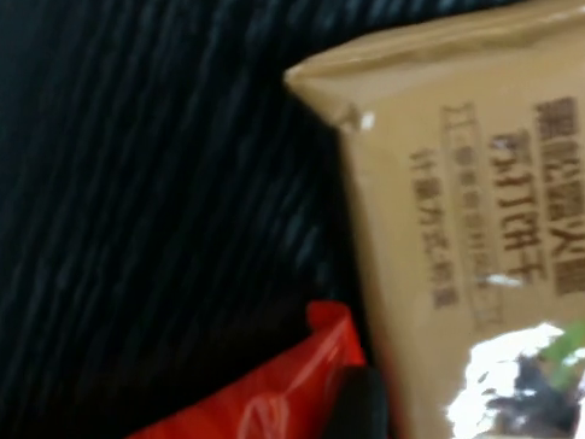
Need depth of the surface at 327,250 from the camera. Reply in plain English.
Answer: The depth of the surface at 327,250 is 5.2 in.
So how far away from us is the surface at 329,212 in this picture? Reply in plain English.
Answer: The distance from the camera to the surface at 329,212 is 5.1 in.
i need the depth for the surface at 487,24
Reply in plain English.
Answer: The camera is separated from the surface at 487,24 by 4.6 in.
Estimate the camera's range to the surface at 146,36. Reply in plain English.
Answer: Judging by eye, the surface at 146,36 is 4.7 in from the camera.
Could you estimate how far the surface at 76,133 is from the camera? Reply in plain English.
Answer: From where the picture was taken, the surface at 76,133 is about 4.8 in away.
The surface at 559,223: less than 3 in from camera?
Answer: no
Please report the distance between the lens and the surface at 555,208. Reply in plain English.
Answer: The camera sees the surface at 555,208 at a depth of 4.7 in.
